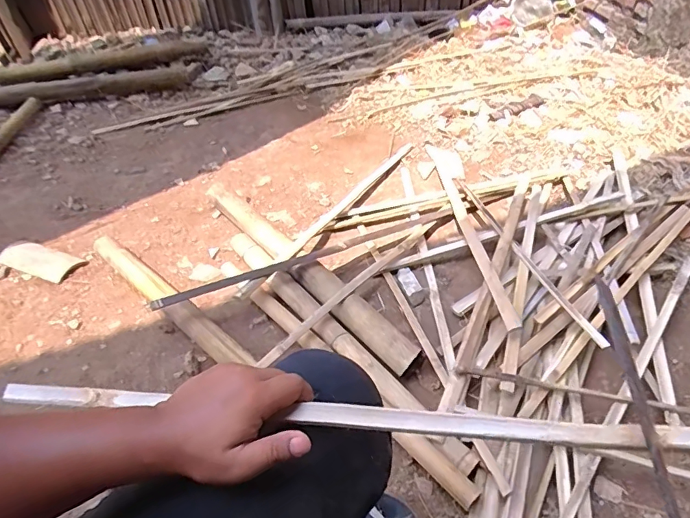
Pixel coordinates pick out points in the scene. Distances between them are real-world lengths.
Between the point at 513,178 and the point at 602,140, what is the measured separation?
39.0 centimetres

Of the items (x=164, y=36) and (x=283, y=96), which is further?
(x=164, y=36)

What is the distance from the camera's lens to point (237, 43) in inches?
88.89

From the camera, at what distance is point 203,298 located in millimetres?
1103

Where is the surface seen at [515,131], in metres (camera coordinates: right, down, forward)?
(0.604, -0.450, 1.618)

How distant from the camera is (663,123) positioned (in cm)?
159.2

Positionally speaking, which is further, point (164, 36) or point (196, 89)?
point (164, 36)

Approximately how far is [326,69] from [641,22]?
1479mm

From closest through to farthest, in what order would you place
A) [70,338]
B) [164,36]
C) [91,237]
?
[70,338]
[91,237]
[164,36]

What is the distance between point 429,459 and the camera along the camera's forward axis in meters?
0.797

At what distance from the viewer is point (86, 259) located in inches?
49.01

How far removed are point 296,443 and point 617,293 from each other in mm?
923

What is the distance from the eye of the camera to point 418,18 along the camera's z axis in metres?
2.492

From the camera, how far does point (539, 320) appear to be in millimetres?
964

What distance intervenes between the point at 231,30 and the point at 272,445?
2399mm

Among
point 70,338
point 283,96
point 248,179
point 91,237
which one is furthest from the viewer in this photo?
point 283,96

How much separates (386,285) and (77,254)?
81.1cm

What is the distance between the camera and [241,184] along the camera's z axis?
149.5 centimetres

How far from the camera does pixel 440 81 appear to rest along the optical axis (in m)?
1.943

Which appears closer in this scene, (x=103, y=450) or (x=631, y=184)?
(x=103, y=450)

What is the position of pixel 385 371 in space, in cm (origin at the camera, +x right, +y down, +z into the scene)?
(8.2, 22.4, 93.1)

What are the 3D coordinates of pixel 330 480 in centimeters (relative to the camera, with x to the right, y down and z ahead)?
(-1.2, 19.7, 42.2)

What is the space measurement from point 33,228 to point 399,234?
1068 mm
